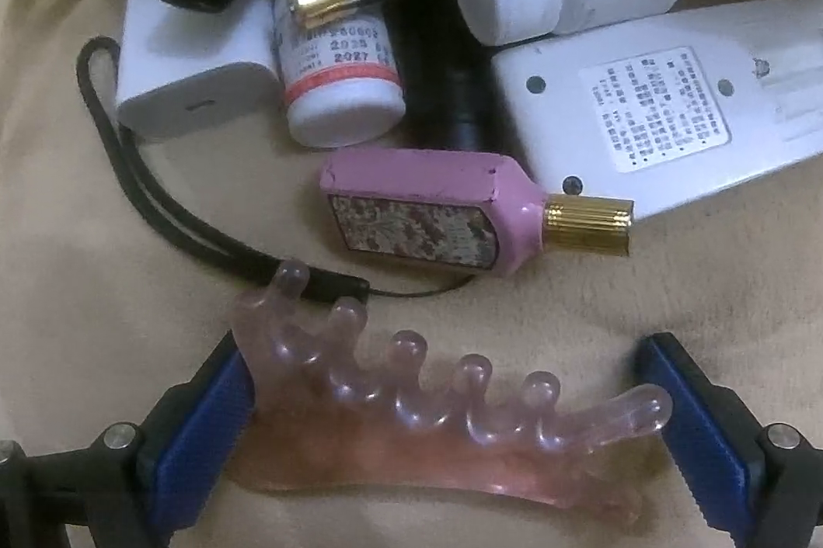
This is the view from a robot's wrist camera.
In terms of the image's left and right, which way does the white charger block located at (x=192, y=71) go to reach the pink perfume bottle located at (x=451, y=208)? right
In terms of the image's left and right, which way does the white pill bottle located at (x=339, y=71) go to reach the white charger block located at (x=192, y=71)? left
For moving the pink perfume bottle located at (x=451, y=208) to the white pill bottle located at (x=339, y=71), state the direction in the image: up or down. up
